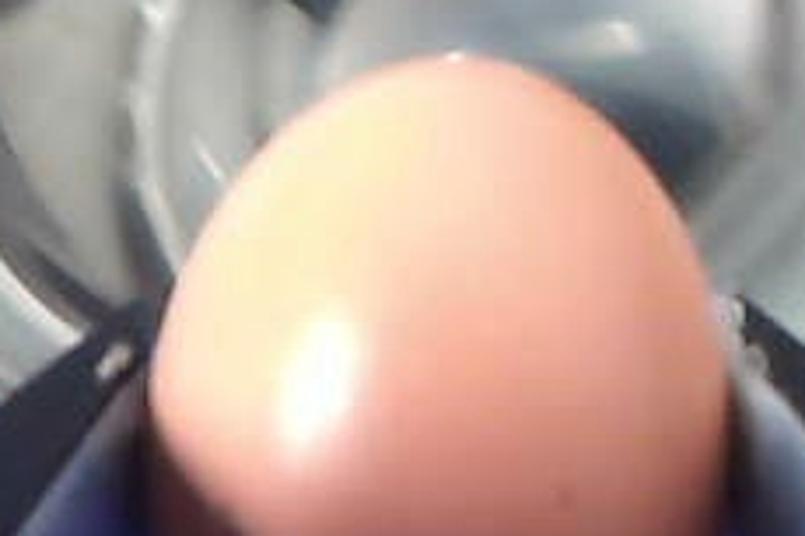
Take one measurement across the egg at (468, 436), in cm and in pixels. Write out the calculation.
True size ~ 4.0 cm
Edge pixels: (152, 436), (726, 436)
Apparent size = 726 - 152 = 574 px
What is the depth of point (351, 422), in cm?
9.8
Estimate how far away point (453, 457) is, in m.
0.097
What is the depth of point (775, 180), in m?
0.242
